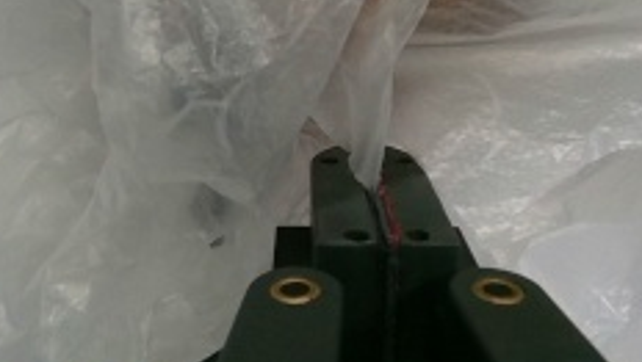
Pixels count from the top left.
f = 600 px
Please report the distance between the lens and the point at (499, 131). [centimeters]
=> Approx. 16.3 centimeters
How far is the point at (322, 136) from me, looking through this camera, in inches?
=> Approx. 5.1 inches
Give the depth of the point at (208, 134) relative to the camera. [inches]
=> Approx. 4.3 inches
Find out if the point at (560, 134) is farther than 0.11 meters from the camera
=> Yes
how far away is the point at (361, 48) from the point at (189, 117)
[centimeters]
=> Approx. 3.6 centimeters
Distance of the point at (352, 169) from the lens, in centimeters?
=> Approx. 10.8 centimeters
